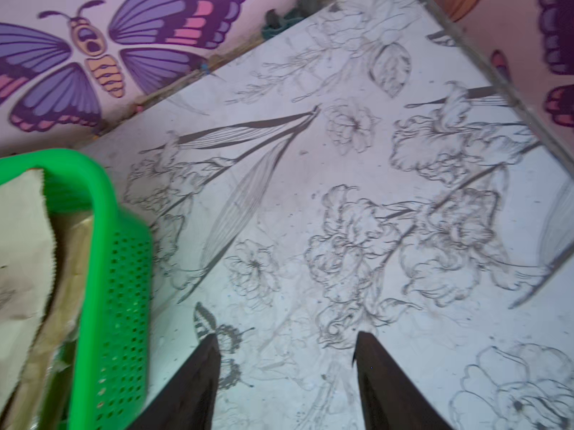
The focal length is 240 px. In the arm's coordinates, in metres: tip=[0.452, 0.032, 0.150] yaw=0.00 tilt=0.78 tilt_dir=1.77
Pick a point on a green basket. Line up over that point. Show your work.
Green basket: pixel (110, 380)
Spot straight below the gripper: (319, 315)
Gap right in the image ≈ -0.149 m
Gap up in the image ≈ -0.039 m
Image right, in the arm's axes = (cos(yaw), sin(yaw)) = (cos(0.00), sin(0.00)) = (1.000, 0.000)
Image up, in the arm's axes = (-sin(yaw), cos(yaw)) = (0.000, 1.000)
Move = gap right · image right + gap up · image up = -0.149 · (1.000, 0.000) + (-0.039) · (0.000, 1.000) = (-0.149, -0.039) m
Target = tip + move = (0.452, 0.032) + (-0.149, -0.039) = (0.303, -0.007) m
Distance to move = √((-0.149)² + (-0.039)²) = 0.154 m
Lined up to begin with (within 0.02 m)? 0.154 ≥ 0.02, so no
